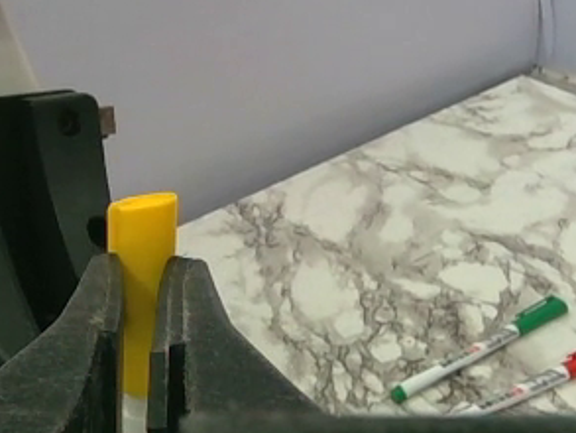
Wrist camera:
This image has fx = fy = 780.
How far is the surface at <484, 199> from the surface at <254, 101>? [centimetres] 25 cm
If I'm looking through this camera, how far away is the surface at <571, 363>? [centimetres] 52 cm
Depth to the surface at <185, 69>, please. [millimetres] 770 mm
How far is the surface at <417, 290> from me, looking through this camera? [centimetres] 63 cm
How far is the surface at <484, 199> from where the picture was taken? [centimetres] 72 cm
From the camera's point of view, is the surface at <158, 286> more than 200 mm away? no
